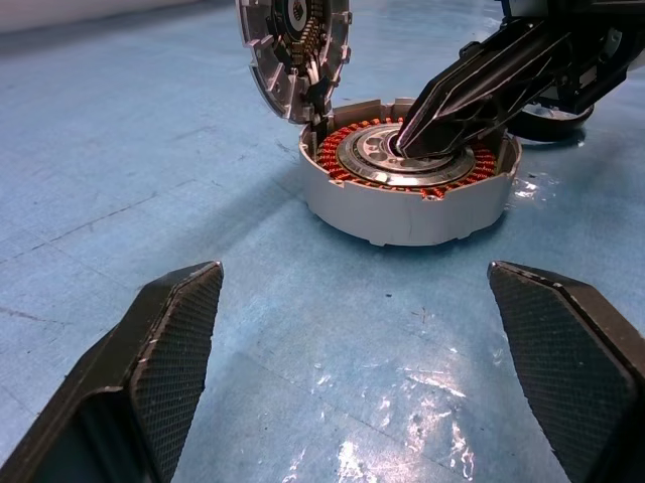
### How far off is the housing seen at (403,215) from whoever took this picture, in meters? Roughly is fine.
about 0.14 meters

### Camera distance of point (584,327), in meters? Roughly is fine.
about 0.07 meters

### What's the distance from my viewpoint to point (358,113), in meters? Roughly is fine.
about 0.20 meters

